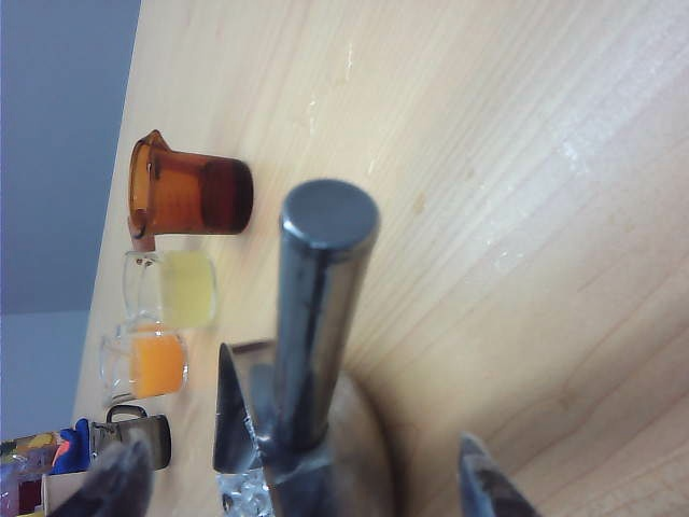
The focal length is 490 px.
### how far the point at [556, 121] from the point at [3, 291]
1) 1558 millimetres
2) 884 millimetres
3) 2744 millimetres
3

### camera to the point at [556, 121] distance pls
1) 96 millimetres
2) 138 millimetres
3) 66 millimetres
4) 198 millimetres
2

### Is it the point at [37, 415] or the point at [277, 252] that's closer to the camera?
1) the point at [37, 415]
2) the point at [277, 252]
2

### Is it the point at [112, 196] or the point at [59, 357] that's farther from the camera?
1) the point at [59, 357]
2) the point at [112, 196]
1

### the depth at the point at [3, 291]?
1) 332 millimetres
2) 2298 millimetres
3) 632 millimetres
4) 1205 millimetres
2

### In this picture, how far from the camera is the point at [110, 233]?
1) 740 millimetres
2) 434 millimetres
1

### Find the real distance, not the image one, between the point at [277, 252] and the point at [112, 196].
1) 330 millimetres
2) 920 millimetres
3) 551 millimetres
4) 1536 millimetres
3

